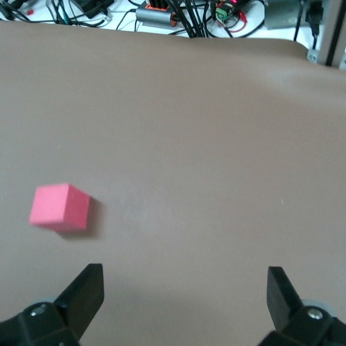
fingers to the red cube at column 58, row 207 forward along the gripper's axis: 25.0 cm.
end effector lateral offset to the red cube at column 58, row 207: Left: 20.6 cm.
